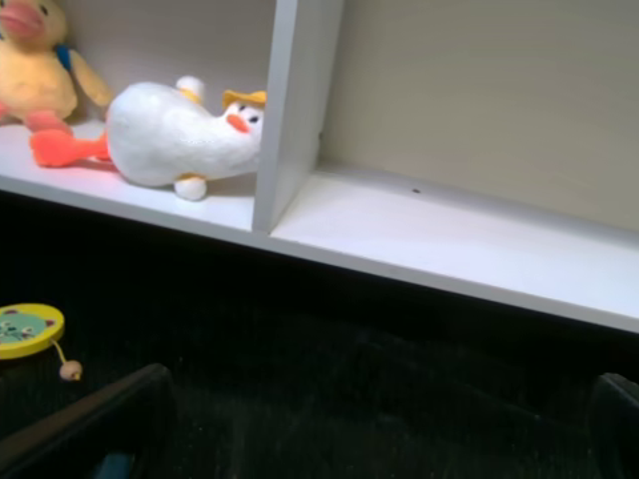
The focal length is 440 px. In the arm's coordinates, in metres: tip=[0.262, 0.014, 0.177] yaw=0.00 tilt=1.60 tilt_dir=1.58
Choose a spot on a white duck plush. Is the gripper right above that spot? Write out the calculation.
White duck plush: at (173, 145)
Spot straight below the gripper: below the picture
Error right in the picture ≈ -0.151 m
Error up in the picture ≈ 0.230 m
Picture right, in the arm's axes = (cos(yaw), sin(yaw)) = (cos(0.00), sin(0.00)) = (1.000, 0.000)
Picture up, in the arm's axes = (-sin(yaw), cos(yaw)) = (0.000, 1.000)
Move = error right × picture right + error up × picture up = -0.151 × (1.000, 0.000) + 0.230 × (0.000, 1.000) = (-0.151, 0.230) m
Target = tip + move = (0.262, 0.014) + (-0.151, 0.230) = (0.111, 0.244) m
Distance to move = √((-0.151)² + 0.230²) = 0.275 m
Lined up (within 0.02 m)? 0.275 ≥ 0.02, so no
